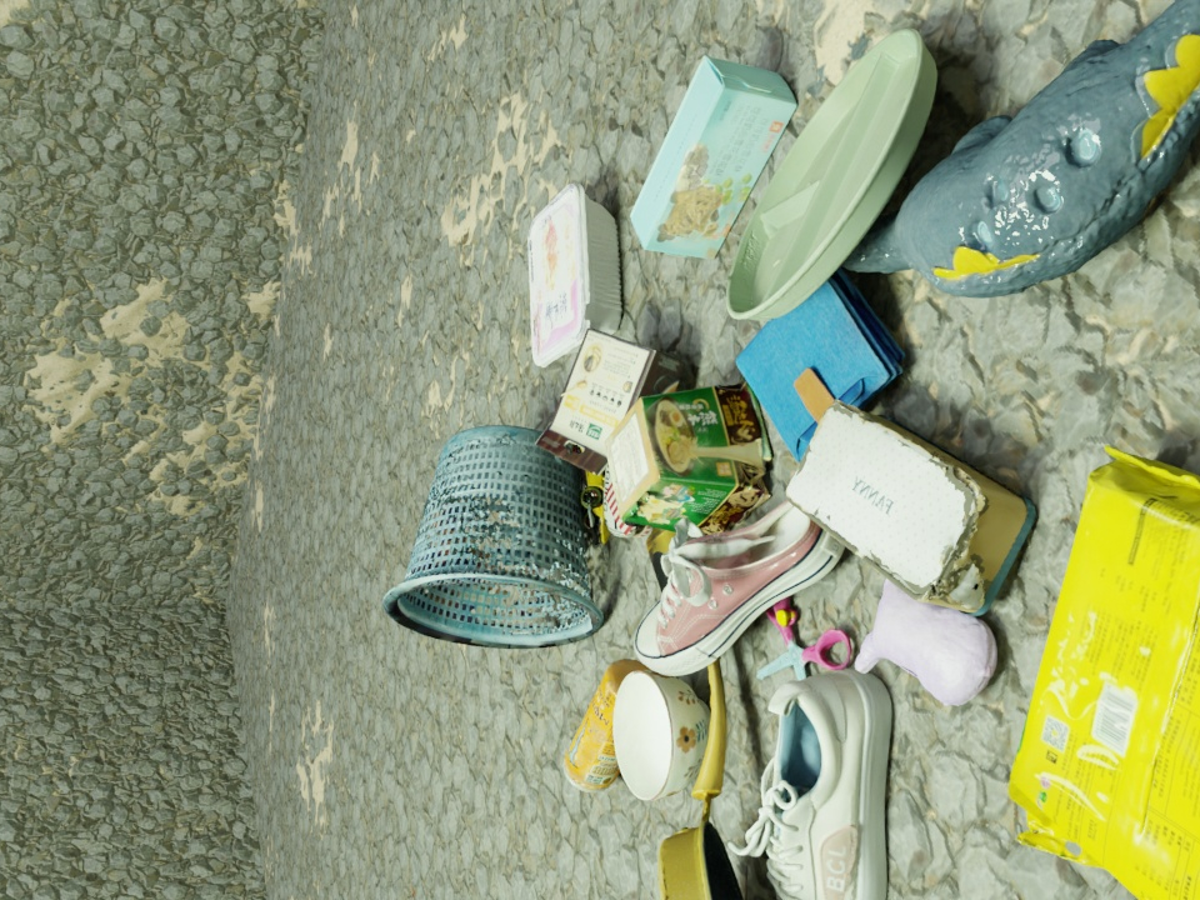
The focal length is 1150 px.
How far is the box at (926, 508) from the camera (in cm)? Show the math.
Edges: (805, 453), (1011, 572)
Actual size ≈ 15.9 cm
Size in pixels = √((1011 − 805)² + (572 − 453)²) = 238 px
Distance from the camera = focal length × actual size ÷ size in pixels = 1150 × 15.9 ÷ 238 = 76.8 cm
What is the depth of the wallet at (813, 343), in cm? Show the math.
Edges: (761, 405), (879, 318)
Actual size ≈ 11.0 cm
Size in pixels = √((879 − 761)² + (405 − 318)²) = 147 px
Distance from the camera = focal length × actual size ÷ size in pixels = 1150 × 11.0 ÷ 147 = 86.1 cm
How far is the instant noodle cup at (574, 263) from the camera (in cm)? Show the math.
Edges: (570, 183), (576, 348)
Actual size ≈ 17.9 cm
Size in pixels = √((576 − 570)² + (348 − 183)²) = 165 px
Distance from the camera = focal length × actual size ÷ size in pixels = 1150 × 17.9 ÷ 165 = 124.8 cm
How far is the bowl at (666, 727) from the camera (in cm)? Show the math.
Edges: (646, 670), (646, 801)
Actual size ≈ 11.7 cm
Size in pixels = 801 − 670 = 131 px
Distance from the camera = focal length × actual size ÷ size in pixels = 1150 × 11.7 ÷ 131 = 102.7 cm
